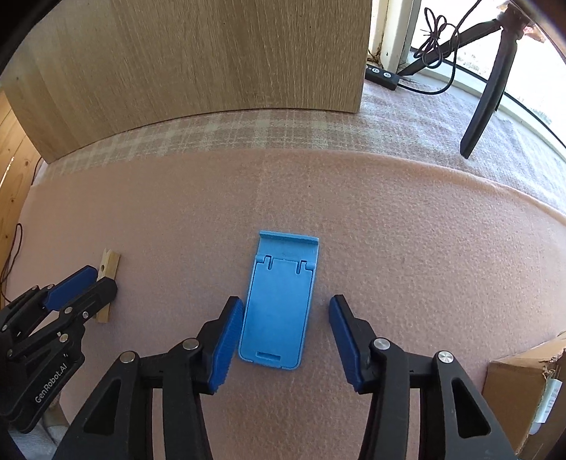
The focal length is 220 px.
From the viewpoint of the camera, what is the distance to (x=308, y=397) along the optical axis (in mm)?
102

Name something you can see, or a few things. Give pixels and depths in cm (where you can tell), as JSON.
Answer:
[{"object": "cardboard box", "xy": [530, 383]}, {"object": "blue folded phone stand", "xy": [281, 301], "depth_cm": 12.0}, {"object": "tripod", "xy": [495, 84]}, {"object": "clothespin", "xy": [108, 268], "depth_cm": 13.3}]

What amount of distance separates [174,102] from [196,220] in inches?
5.95

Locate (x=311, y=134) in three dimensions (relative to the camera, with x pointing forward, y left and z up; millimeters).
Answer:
(166, -23, 77)

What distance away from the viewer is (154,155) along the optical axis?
7.09 inches

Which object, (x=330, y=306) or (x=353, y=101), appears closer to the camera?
(x=330, y=306)

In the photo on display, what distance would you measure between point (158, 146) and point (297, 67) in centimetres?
15.0

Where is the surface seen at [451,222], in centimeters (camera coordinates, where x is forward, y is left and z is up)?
(13.0, -12.4, 0.8)

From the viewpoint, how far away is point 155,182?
6.59 inches

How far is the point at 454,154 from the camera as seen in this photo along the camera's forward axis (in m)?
0.15

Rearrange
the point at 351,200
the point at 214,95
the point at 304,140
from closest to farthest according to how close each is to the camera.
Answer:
the point at 351,200 → the point at 304,140 → the point at 214,95

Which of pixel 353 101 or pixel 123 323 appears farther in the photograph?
pixel 353 101

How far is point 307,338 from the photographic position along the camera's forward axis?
0.378 feet

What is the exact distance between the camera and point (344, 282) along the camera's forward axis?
0.12 metres

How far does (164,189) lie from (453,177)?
9.45 inches

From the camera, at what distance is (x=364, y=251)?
13.0cm

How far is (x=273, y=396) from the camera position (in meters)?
0.10

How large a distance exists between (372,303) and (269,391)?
0.265 feet
